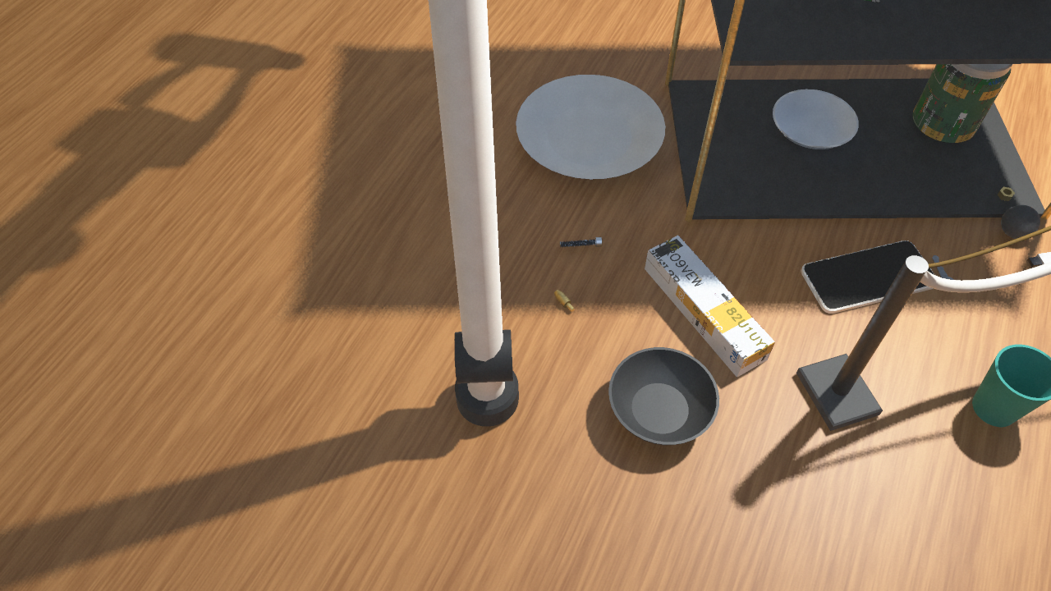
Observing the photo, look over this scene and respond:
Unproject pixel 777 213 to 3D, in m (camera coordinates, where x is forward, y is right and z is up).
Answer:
(1.089, 0.324, 0.106)

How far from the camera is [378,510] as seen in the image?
0.870 m

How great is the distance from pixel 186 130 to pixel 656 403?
0.758 m

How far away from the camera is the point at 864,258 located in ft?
3.425

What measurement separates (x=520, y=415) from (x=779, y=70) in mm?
688

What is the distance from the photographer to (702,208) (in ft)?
3.590

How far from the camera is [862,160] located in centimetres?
114.2

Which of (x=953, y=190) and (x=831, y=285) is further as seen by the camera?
(x=953, y=190)

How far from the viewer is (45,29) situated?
51.97 inches

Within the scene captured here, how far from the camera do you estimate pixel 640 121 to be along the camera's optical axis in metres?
1.182

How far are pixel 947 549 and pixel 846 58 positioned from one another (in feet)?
1.673

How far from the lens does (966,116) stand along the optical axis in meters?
1.112

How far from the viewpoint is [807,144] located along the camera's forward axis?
1.125 m

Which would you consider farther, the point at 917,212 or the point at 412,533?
the point at 917,212

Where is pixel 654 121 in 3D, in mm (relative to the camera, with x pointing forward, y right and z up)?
(1170, 178, 241)

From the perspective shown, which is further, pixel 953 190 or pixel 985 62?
pixel 953 190

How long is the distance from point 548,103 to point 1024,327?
0.666 m
